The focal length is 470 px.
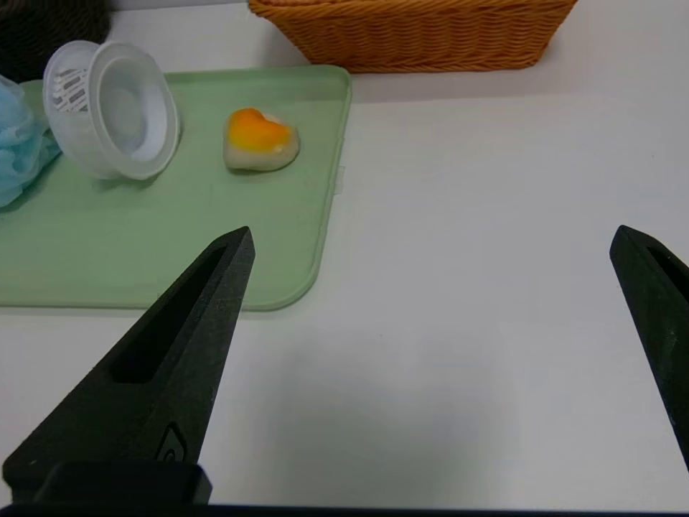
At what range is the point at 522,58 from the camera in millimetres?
411

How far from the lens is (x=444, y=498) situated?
0.774ft

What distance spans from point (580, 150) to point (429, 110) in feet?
0.439

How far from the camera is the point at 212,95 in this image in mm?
475

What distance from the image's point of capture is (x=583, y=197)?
0.328m

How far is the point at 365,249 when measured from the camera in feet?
1.107

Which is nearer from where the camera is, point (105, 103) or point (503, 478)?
point (503, 478)

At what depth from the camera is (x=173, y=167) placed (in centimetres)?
42.4

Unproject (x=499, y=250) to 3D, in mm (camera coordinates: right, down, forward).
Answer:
(108, -5, 315)

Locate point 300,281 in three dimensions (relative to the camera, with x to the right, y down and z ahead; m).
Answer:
(-0.030, 0.016, 0.331)

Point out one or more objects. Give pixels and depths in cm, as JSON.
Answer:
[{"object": "bun", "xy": [261, 138], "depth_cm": 37.0}, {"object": "tray", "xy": [143, 243], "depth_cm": 37.7}]

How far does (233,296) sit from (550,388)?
8.51 inches

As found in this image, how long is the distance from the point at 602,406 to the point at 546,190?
163 millimetres

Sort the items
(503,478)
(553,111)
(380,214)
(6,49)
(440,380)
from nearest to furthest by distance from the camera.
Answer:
(503,478) → (440,380) → (380,214) → (553,111) → (6,49)

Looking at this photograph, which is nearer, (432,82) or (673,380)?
(673,380)

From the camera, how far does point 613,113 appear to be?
371 mm

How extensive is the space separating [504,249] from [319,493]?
19.3 centimetres

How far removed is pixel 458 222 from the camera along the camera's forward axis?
33.6 centimetres
